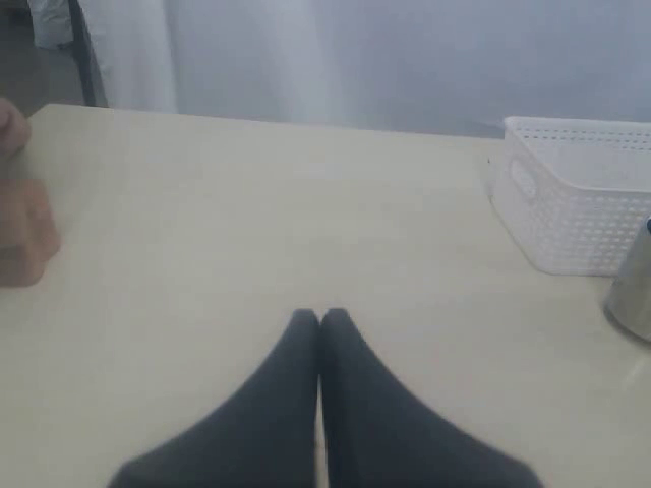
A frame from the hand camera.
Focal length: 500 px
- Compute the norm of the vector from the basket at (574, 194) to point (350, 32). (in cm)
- The distance is about 45 centimetres.
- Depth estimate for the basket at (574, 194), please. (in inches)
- It's 15 inches away.
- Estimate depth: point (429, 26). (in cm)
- Looks like 69 centimetres.
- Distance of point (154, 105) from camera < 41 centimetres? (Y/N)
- N
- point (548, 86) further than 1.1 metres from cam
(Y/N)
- N
